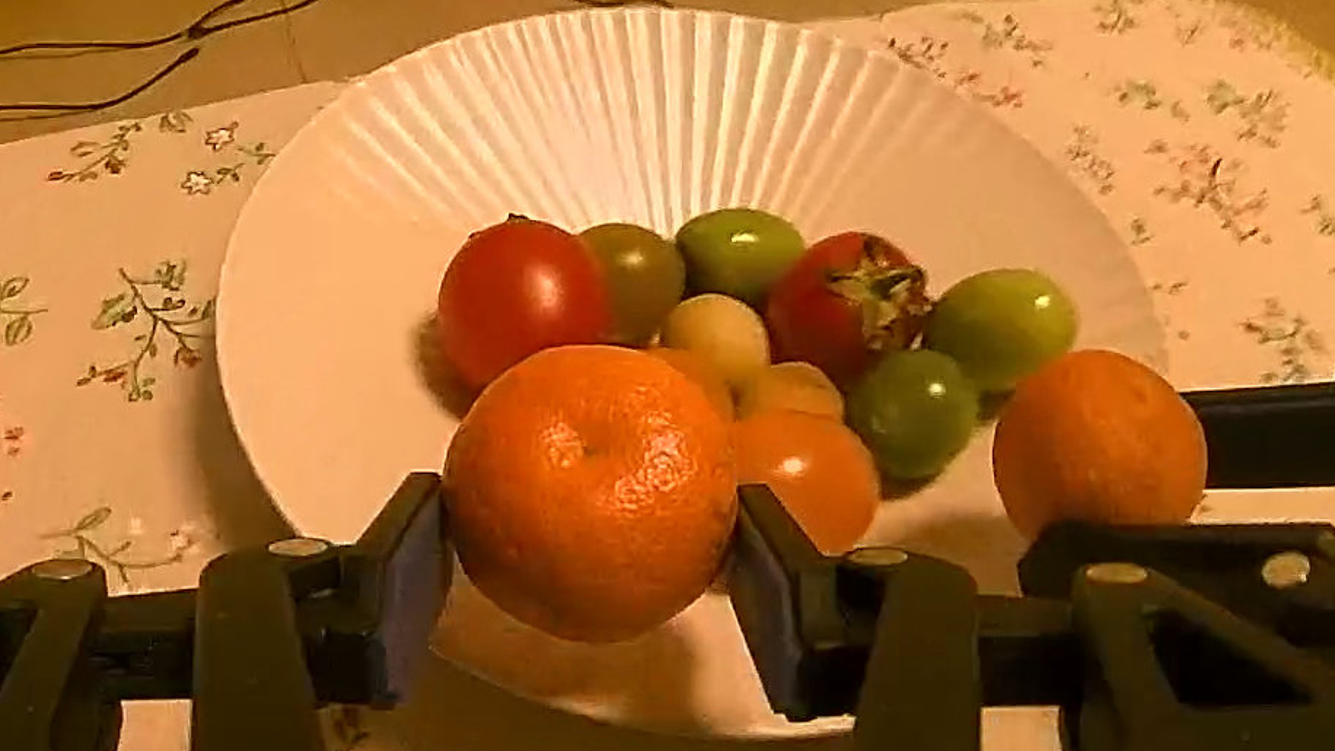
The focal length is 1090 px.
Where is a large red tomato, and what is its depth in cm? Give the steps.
Position in the image: (518, 286)
Opposite edges: (437, 325), (598, 264)
Apparent size = sqrt((598 - 437)**2 + (325 - 264)**2) = 172 px
Actual size ~ 3.0 cm
Depth = focal length * actual size / apparent size = 1090 * 3.0 / 172 = 19.0 cm
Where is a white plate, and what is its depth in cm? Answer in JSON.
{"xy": [631, 115], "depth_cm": 25.2}
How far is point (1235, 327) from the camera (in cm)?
24.0
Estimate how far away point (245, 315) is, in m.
0.181
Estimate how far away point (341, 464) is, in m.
0.168
